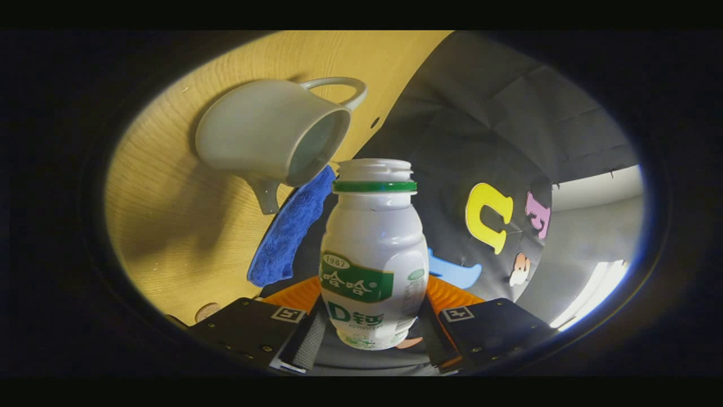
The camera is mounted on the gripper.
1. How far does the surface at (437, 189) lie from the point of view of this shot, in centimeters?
The surface at (437, 189) has a depth from the camera of 58.8 cm.
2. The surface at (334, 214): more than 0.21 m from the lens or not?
No.
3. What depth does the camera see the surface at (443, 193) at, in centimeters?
From where the picture was taken, the surface at (443, 193) is about 58.6 cm away.
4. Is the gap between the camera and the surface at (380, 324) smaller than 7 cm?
No.
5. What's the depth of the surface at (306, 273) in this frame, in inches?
The depth of the surface at (306, 273) is 17.8 in.
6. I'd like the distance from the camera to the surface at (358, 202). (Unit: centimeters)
The z-distance from the camera to the surface at (358, 202) is 7.7 cm.
